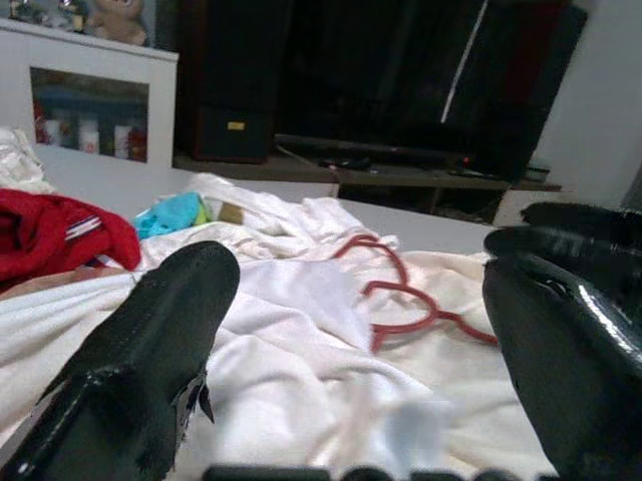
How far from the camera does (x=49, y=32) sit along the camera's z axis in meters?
0.911

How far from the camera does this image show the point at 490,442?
0.223m

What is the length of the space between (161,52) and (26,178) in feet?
2.519

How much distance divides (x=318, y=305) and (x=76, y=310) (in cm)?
12.4

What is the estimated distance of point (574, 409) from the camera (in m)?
0.068

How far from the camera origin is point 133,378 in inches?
2.28

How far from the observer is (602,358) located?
0.062 metres

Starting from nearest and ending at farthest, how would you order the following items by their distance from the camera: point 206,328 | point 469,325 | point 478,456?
point 206,328 → point 478,456 → point 469,325

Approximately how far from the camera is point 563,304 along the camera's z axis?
0.072m

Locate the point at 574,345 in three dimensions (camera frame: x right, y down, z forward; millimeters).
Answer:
(42, 18, 67)

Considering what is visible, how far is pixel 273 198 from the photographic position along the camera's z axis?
0.497m

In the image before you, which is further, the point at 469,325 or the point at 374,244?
the point at 374,244

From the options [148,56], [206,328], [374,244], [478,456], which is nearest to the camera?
[206,328]

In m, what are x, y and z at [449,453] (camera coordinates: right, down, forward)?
(0.069, 0.118, 0.220)

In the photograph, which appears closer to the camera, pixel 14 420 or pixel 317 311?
pixel 14 420

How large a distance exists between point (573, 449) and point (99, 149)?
1.314m

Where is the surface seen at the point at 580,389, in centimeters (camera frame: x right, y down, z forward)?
(4.2, 2.5, 6.6)

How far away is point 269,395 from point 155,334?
135 mm

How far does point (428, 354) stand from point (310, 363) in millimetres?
119

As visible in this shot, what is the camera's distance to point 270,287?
0.799 ft

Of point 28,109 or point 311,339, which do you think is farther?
point 28,109

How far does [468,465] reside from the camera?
0.699 feet

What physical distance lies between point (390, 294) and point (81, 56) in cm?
99.8
